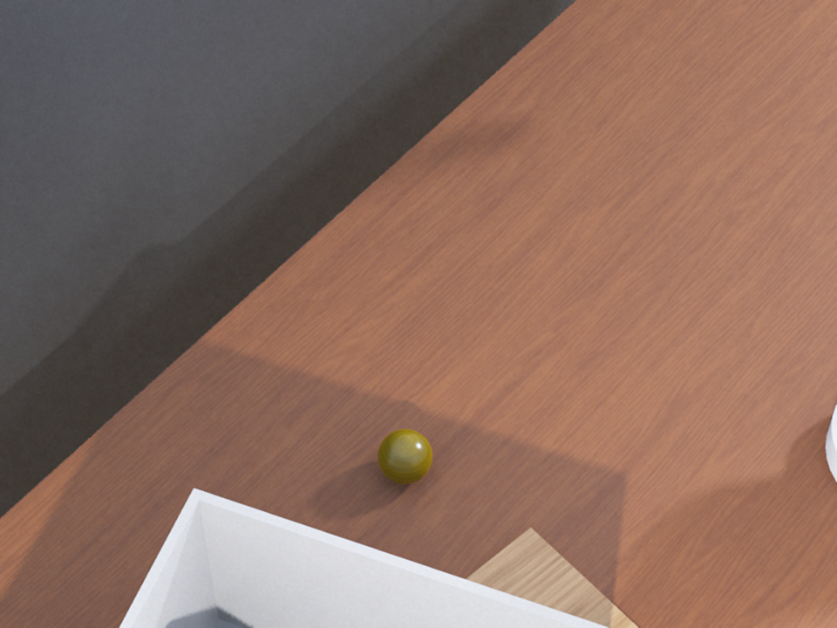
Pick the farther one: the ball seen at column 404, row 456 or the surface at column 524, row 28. the surface at column 524, row 28
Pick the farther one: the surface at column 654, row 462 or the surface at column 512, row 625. the surface at column 654, row 462
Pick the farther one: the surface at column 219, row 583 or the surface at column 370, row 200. the surface at column 370, row 200
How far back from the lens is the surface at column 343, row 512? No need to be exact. 1.5 meters
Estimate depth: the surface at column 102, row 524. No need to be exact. 1.5 meters
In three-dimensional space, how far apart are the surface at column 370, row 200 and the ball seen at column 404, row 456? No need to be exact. 0.3 meters
